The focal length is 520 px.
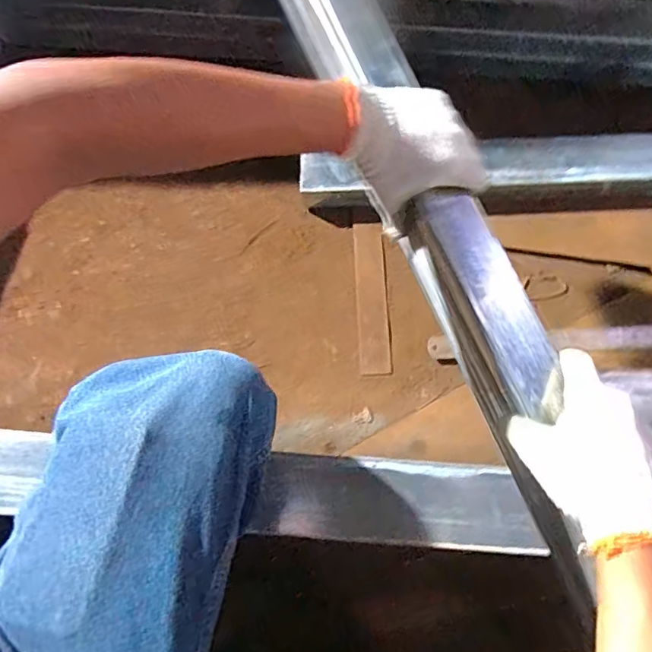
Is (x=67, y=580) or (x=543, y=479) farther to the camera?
(x=67, y=580)

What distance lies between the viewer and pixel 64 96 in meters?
0.308

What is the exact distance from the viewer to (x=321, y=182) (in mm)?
936

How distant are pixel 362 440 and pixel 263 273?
0.338m

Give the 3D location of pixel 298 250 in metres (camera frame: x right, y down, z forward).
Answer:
(-0.047, -0.137, 0.948)

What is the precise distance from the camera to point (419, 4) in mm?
913

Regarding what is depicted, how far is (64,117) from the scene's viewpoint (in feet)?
1.026

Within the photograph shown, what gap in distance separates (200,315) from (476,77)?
2.267ft

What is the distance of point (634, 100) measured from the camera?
1.009 meters

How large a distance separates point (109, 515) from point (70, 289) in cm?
58.3

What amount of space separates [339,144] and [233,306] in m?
0.546

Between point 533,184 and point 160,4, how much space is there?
2.537ft

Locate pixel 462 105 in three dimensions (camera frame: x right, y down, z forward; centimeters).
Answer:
(28.0, -45.1, 103.1)

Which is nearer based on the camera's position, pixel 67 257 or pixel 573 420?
pixel 573 420

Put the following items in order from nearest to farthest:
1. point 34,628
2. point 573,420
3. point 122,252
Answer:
point 573,420
point 34,628
point 122,252

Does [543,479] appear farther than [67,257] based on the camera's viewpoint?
No

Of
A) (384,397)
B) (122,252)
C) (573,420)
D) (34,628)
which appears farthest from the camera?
(122,252)

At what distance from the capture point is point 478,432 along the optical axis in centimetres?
79.0

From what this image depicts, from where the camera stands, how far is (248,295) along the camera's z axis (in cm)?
92.7

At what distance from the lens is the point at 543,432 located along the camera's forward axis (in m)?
0.383

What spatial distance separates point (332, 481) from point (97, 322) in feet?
1.666

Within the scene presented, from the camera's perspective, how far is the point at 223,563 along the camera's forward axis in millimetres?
507

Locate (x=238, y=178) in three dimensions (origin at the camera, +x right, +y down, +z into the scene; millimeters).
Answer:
(-160, -277, 992)
